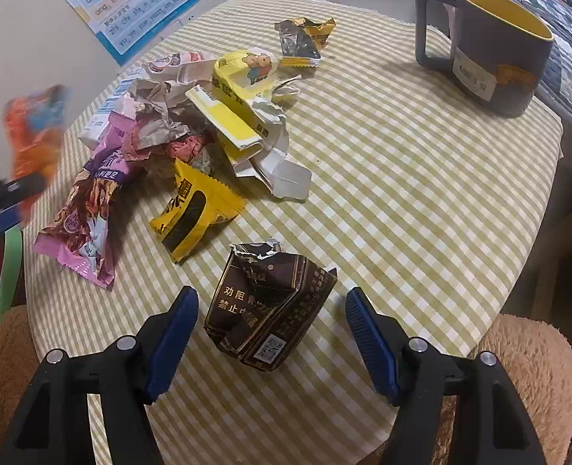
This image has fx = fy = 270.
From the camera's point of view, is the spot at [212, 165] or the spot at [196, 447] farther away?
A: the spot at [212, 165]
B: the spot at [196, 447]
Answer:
A
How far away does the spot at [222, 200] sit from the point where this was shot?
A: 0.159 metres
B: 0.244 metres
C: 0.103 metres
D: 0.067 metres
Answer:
A
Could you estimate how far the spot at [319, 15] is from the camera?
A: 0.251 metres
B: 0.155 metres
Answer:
A
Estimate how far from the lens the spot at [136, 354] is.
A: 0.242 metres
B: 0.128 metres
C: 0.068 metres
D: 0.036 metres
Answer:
C
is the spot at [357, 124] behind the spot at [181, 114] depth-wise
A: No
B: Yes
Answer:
B
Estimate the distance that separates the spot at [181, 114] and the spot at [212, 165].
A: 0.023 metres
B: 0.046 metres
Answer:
B
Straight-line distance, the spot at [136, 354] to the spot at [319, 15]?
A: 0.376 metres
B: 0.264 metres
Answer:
A
